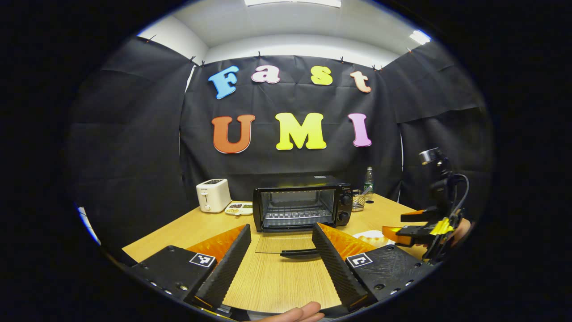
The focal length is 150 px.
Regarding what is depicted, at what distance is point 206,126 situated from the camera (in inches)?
32.83

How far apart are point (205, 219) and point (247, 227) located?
0.500 m

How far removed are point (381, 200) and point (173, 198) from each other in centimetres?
122.9

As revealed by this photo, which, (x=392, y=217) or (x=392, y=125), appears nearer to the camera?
(x=392, y=217)

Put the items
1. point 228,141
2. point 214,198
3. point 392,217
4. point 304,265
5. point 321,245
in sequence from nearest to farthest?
point 321,245 → point 304,265 → point 392,217 → point 214,198 → point 228,141

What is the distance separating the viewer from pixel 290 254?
0.278m

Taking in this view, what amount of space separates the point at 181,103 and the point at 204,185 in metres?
0.732

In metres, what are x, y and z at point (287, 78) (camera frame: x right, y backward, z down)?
(0.029, -0.884, -0.727)

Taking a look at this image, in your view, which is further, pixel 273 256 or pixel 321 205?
pixel 321 205

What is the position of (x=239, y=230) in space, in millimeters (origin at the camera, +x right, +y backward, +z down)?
(-44, -124, 74)

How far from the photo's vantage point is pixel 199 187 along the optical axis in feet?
1.820

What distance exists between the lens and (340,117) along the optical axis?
0.895 meters

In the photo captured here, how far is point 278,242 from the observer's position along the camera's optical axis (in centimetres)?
37.0

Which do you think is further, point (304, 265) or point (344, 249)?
point (304, 265)

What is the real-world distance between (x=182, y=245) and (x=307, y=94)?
114.6 centimetres

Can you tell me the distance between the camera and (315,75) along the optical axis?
35.39 inches

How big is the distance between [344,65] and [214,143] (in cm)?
132.3

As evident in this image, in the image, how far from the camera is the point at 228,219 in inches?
20.35

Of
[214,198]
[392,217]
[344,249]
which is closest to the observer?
[344,249]

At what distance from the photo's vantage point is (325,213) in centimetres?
45.3

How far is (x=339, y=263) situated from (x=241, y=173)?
0.850 metres

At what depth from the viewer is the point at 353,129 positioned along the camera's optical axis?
2.891 feet

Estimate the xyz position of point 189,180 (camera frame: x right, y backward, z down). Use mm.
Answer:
(-643, -821, 122)
